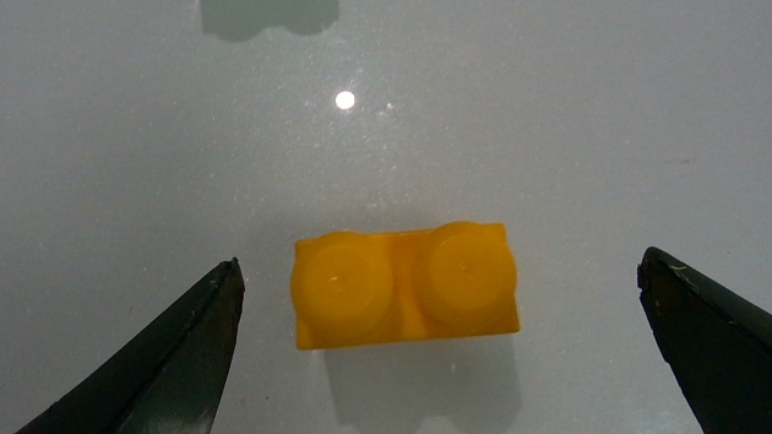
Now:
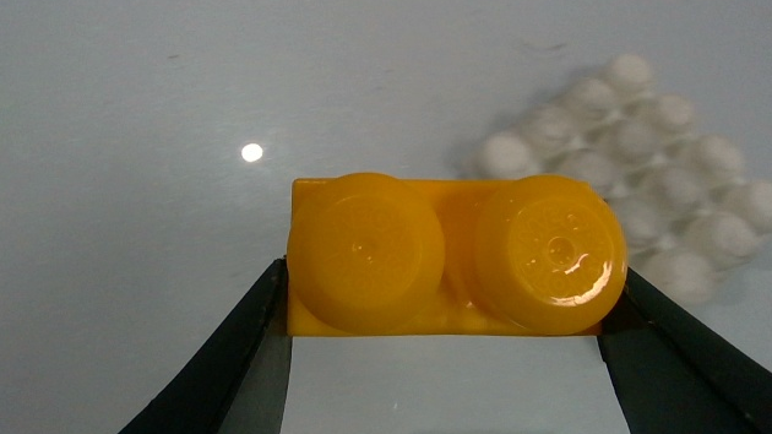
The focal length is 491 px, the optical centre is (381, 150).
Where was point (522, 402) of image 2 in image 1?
out of view
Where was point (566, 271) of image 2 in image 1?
moved
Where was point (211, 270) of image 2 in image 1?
[626, 160]
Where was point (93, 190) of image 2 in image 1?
[461, 62]
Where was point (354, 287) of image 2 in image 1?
moved
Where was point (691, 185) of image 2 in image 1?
out of view
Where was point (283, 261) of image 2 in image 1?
on the gripper
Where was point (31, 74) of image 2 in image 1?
out of view
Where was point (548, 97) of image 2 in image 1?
out of view
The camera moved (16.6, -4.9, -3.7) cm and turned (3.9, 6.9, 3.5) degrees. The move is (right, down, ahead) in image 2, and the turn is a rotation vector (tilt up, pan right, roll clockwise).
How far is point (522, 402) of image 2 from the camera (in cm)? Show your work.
In image 1: out of view, so can't triangulate
Depth by eye ≈ 23.0 cm
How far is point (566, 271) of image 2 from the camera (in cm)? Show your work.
In image 1: it moved, so can't triangulate
Depth by eye ≈ 8.1 cm
